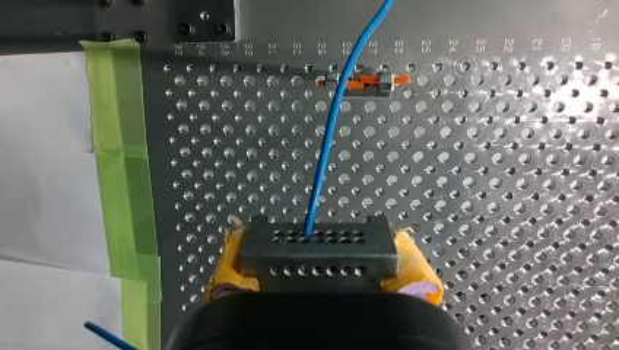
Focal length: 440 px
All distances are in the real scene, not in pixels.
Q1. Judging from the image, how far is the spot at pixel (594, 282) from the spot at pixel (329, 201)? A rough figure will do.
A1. 226 millimeters

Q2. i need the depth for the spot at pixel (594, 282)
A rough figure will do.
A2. 359 millimeters

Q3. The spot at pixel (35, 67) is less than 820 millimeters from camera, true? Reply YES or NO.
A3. YES

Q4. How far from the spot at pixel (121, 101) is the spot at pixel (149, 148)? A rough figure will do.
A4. 46 millimeters

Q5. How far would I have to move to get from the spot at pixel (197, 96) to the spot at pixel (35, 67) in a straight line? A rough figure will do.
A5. 151 millimeters

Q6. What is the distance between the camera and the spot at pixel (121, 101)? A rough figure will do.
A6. 383 millimeters

